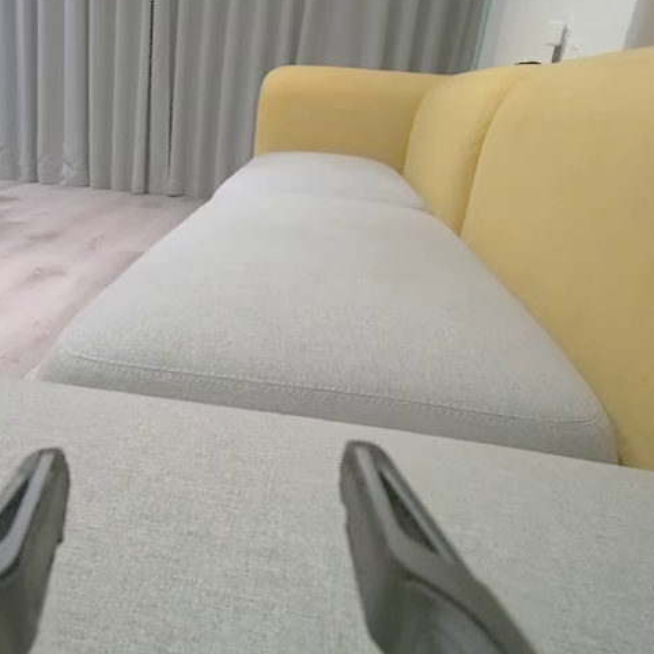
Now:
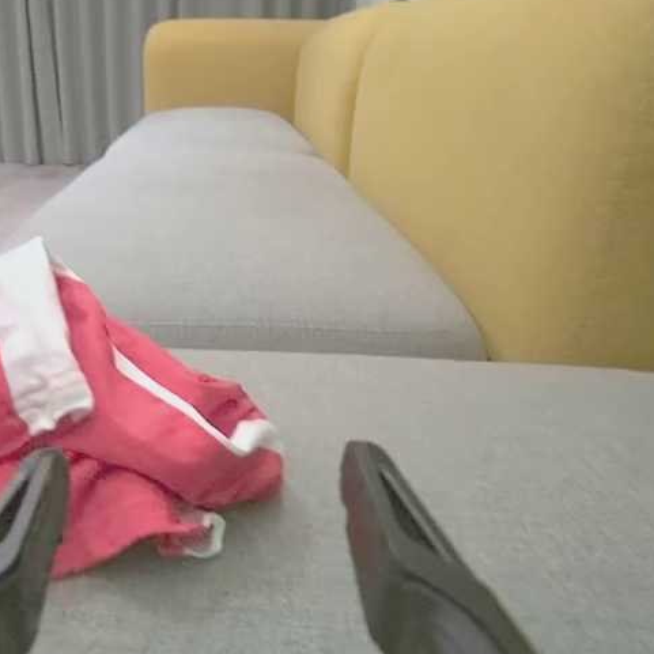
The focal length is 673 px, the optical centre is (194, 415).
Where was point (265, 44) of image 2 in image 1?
[384, 95]
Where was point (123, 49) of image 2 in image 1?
[238, 87]
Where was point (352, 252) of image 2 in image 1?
[476, 324]
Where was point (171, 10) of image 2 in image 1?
[291, 51]
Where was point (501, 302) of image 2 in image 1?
[639, 397]
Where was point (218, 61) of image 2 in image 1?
[333, 109]
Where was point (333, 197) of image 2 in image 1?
[452, 261]
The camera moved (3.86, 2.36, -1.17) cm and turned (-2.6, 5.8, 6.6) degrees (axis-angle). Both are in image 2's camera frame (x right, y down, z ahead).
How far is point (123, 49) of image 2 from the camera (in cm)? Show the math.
Match in image 1: (238, 87)
Lens distortion: small
Without the rotation = (238, 87) rotated by (2.6, -5.8, -6.6) degrees = (129, 49)
Parallax in x = 129 - 123 = 6 px, too small to triangulate
Estimated depth: about 333.8 cm
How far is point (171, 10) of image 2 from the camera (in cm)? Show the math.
Match in image 1: (291, 51)
Lens distortion: small
Without the rotation = (291, 51) rotated by (2.6, -5.8, -6.6) degrees = (179, 8)
Parallax in x = 179 - 171 = 8 px, too small to triangulate
Estimated depth: about 325.2 cm
